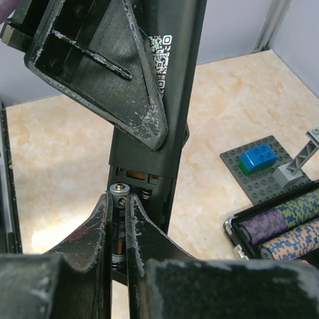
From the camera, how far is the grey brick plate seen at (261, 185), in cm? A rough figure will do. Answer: 56 cm
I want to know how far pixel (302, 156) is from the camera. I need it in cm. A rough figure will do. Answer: 50 cm
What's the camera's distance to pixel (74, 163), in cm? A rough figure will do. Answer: 56 cm
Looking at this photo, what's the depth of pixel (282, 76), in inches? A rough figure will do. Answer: 30 in
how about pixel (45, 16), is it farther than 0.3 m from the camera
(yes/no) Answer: No
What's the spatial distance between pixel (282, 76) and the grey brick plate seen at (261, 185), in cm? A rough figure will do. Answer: 35 cm
